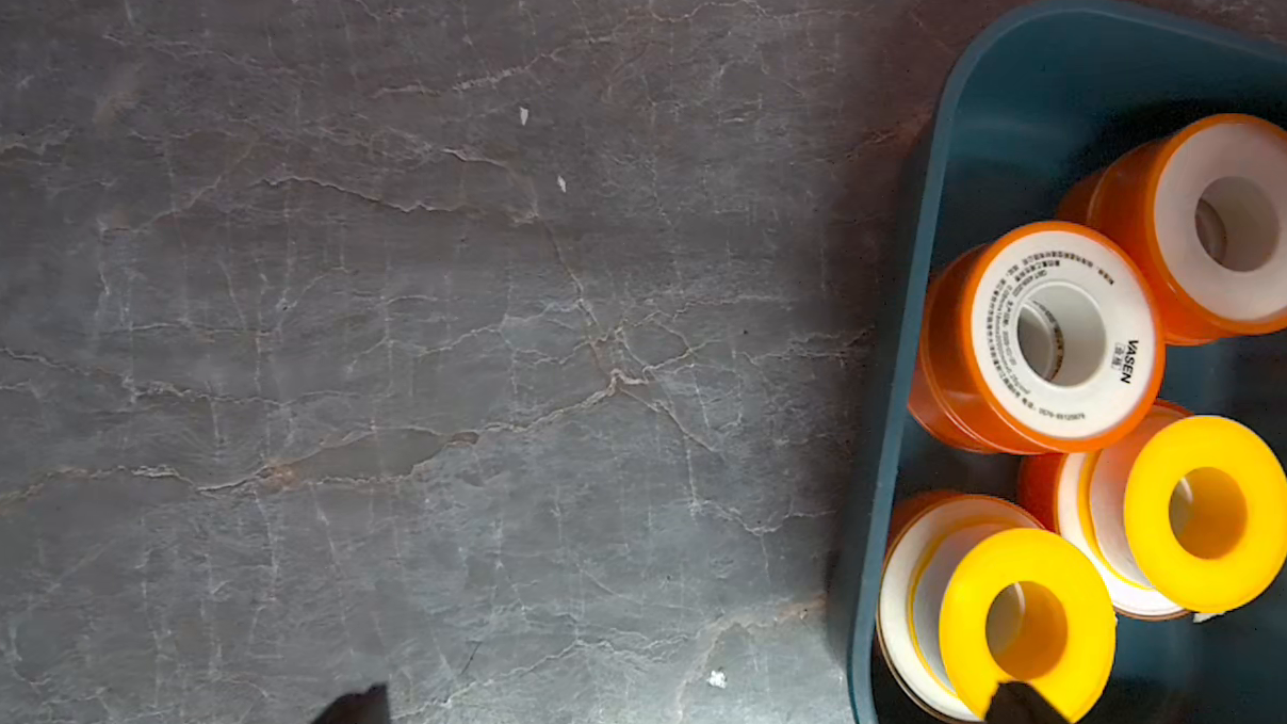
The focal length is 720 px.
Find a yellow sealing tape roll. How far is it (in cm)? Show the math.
Pixel: (1057, 652)
Edge pixels: (941, 618), (1115, 628)
Span in pixels = sqrt((1115 - 941)^2 + (628 - 618)^2) = 174 px
Real span: about 5.7 cm
Distance from the camera = focal length * real span / span in pixels = 720 * 5.7 / 174 = 23.6 cm
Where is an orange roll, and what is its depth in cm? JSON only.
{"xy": [1214, 203], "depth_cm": 25.4}
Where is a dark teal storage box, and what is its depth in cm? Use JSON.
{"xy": [1241, 713], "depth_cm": 24.9}
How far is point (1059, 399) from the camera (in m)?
0.230
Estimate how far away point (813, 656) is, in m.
0.268
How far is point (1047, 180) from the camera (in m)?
0.290
